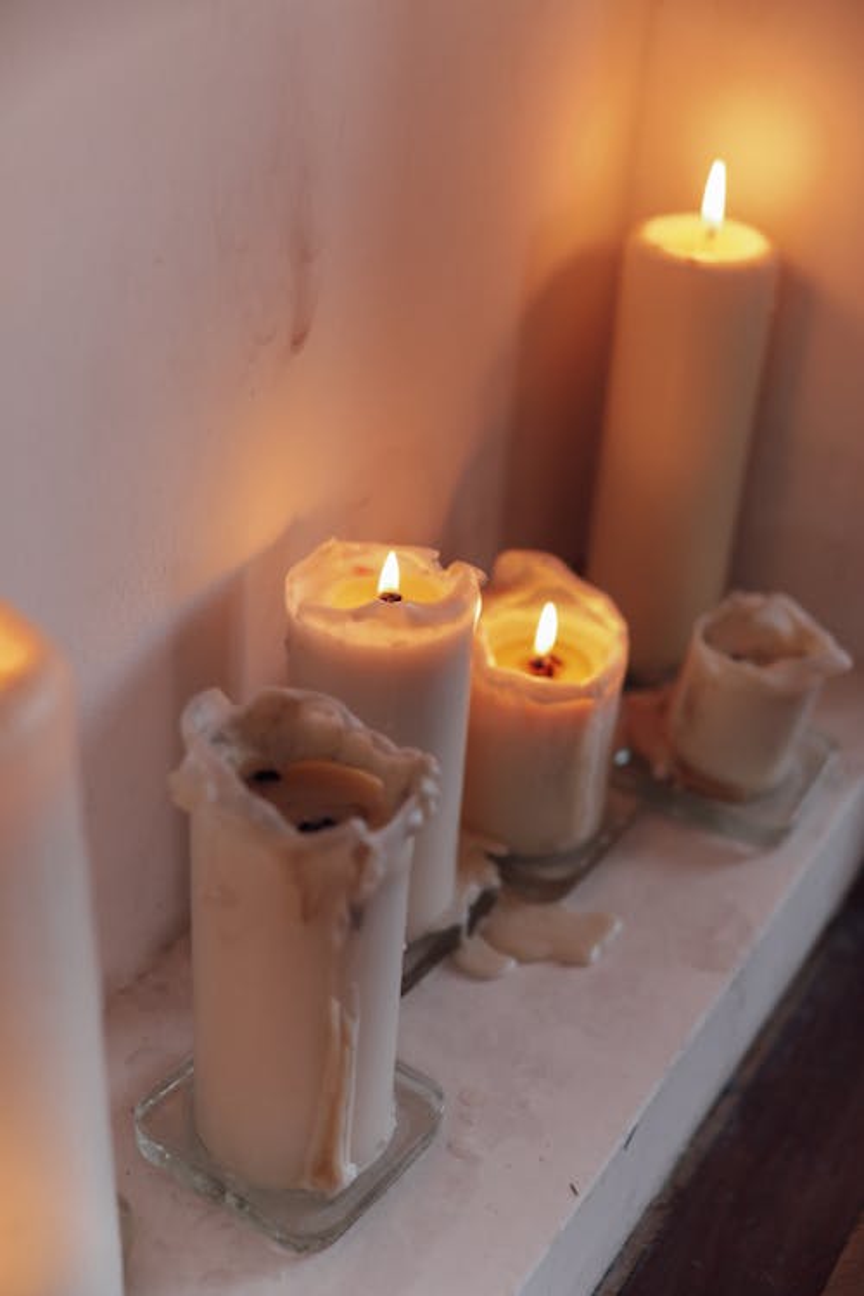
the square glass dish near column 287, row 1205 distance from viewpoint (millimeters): 915
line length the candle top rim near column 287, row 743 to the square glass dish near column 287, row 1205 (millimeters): 159
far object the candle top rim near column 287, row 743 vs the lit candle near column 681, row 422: lit candle
